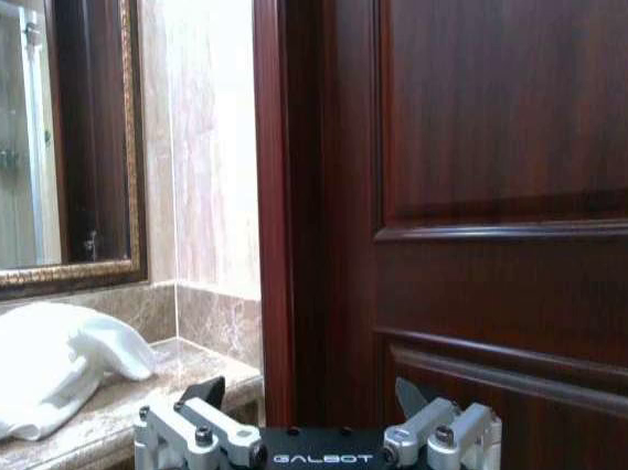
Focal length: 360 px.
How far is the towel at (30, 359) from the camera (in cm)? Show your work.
Physical span ≈ 21.3 cm
Opposite edges: (4, 313), (66, 421)
Apparent span = √((66 - 4)² + (421 - 313)²) = 125 px
Depth = focal length × physical span / apparent span = 360 × 21.3 / 125 = 61.3 cm
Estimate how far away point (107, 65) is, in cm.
142.2
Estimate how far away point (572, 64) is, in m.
0.45
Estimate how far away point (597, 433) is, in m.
0.46
